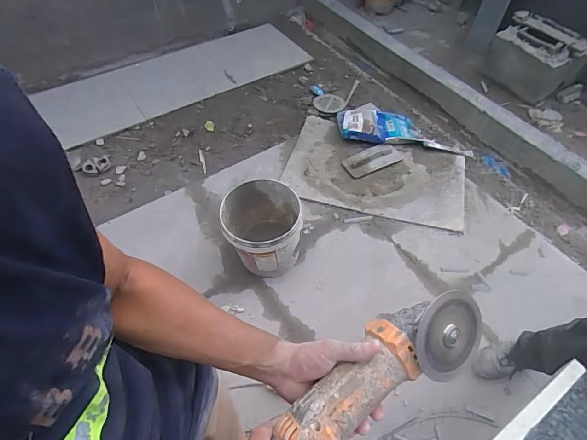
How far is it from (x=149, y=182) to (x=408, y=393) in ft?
5.016

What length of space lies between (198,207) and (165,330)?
1.355 meters

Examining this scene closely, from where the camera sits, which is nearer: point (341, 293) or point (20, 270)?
point (20, 270)

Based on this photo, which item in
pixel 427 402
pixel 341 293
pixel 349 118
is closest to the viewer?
pixel 427 402

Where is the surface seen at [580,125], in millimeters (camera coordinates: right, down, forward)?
(1664, -547, 1963)

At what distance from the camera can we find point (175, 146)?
2050mm

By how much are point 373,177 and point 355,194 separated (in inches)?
5.31

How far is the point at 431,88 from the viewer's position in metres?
2.049

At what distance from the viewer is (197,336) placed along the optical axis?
0.418 metres

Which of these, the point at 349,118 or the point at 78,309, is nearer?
the point at 78,309

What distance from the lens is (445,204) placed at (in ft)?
5.184

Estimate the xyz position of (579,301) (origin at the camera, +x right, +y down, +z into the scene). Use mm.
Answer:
(1081, 309, 1282)

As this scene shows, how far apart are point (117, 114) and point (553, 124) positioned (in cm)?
252.5

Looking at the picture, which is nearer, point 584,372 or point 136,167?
point 584,372

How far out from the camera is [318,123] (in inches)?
77.70

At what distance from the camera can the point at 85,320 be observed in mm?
267

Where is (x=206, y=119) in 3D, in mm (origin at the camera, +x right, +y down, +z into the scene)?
(-505, -590, 2152)

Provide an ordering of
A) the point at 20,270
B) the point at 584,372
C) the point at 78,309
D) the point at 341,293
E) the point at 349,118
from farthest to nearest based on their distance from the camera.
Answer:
the point at 349,118, the point at 341,293, the point at 584,372, the point at 78,309, the point at 20,270

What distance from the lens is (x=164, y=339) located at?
411mm

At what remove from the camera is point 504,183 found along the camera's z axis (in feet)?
5.589

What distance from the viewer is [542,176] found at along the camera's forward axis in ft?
5.791

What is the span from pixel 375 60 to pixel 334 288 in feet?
5.469

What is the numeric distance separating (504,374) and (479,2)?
7.355 ft
